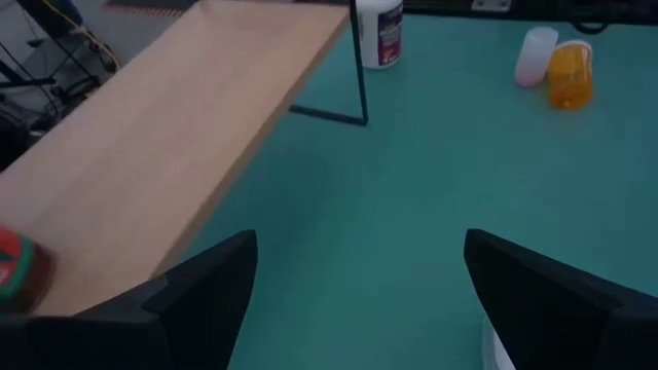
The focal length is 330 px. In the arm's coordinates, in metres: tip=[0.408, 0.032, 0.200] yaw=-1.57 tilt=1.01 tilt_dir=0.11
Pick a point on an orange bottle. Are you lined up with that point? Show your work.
Orange bottle: pixel (570, 65)
Spot straight below the gripper: (389, 361)
Offset right in the picture: about 0.228 m
Offset up in the picture: about 0.278 m
Picture right, in the arm's axes = (cos(yaw), sin(yaw)) = (cos(-1.57), sin(-1.57)) = (0.001, -1.000)
Picture up, in the arm's axes = (-sin(yaw), cos(yaw)) = (1.000, 0.001)
Move = offset right * picture right + offset up * picture up = 0.228 * (0.001, -1.000) + 0.278 * (1.000, 0.001) = (0.278, -0.228) m
New position = tip + move = (0.408, 0.032) + (0.278, -0.228) = (0.686, -0.196) m
Distance to move = sqrt(0.278^2 + (-0.228)^2) = 0.360 m
Lined up (within 0.02 m)? 0.360 >= 0.02, so no
